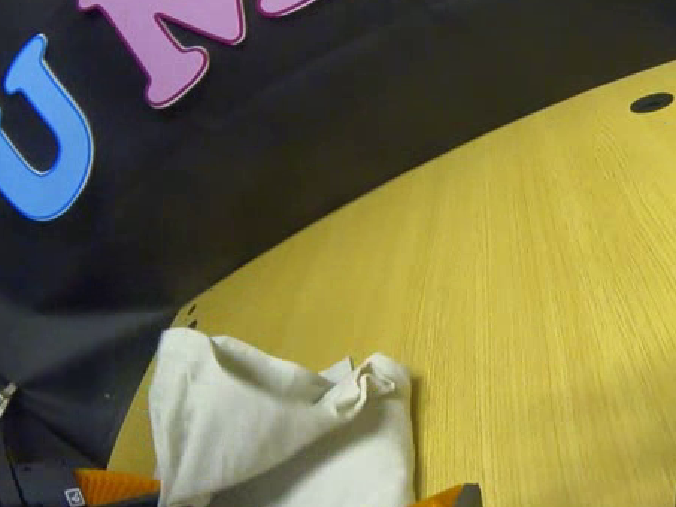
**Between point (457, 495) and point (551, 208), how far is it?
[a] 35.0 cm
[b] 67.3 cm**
a

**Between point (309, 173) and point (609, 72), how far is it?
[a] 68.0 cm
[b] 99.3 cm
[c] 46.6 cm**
c

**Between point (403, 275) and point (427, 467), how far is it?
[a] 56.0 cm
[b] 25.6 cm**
b

